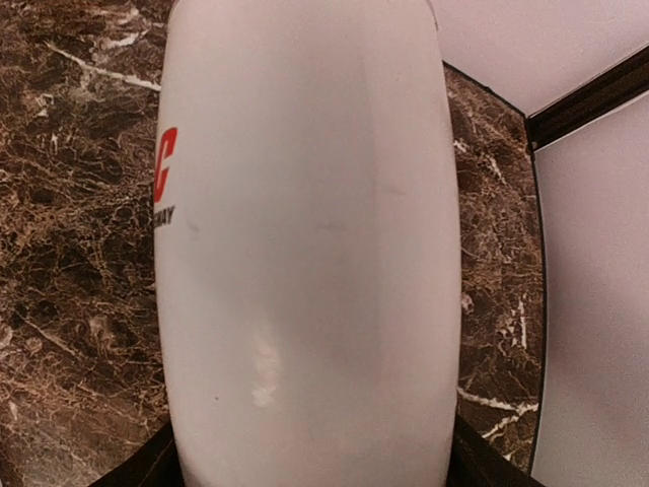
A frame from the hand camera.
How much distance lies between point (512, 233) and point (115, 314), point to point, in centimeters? 28.8 centimeters
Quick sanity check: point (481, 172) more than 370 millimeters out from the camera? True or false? False
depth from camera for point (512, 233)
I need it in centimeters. 26.0 centimeters
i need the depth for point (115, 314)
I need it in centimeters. 14.3 centimeters
